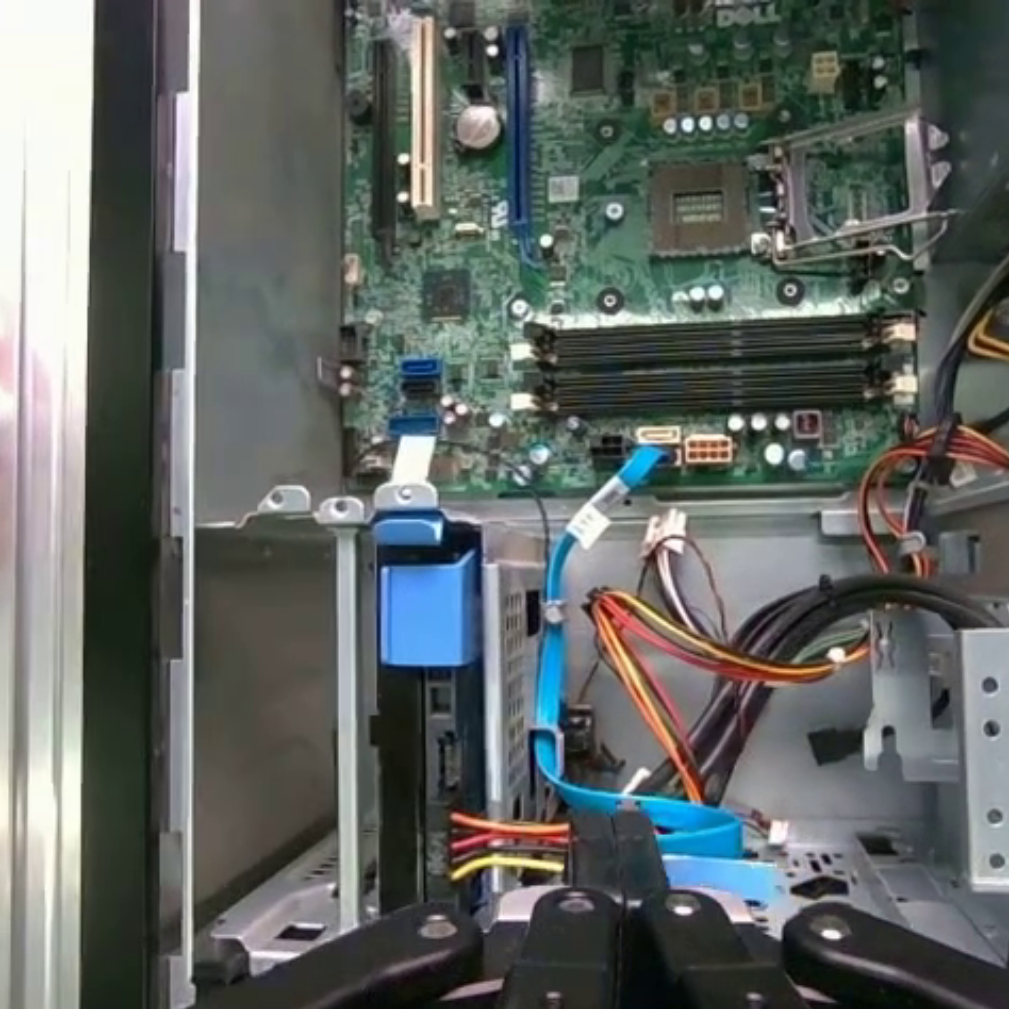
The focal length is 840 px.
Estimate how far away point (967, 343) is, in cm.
32.9
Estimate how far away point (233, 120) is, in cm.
29.9
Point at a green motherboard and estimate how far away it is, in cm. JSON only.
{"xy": [594, 182], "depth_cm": 36.6}
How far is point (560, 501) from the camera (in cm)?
36.3
